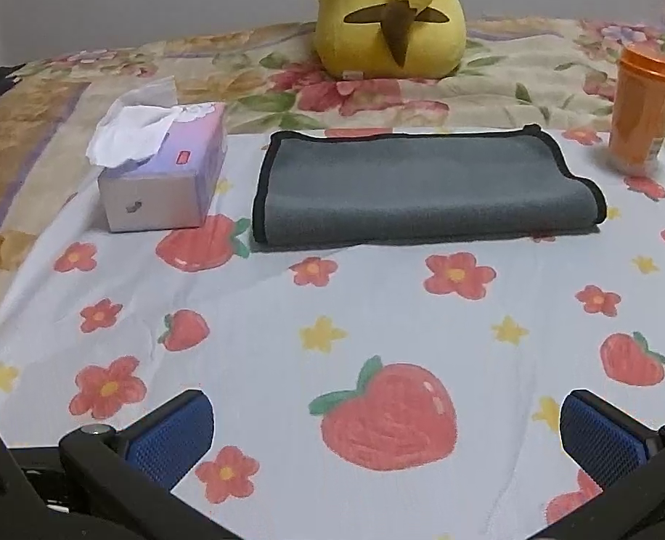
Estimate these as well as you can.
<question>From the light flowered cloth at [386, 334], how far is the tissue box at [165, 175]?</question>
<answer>227 mm</answer>
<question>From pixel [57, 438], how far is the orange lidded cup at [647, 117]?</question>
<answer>591 mm</answer>
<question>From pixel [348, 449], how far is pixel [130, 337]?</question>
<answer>175 mm</answer>
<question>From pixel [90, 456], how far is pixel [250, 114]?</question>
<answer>664 mm</answer>
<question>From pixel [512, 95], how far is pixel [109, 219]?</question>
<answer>576 mm</answer>
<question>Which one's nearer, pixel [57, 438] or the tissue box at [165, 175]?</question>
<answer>Pretty sure it's pixel [57, 438].</answer>
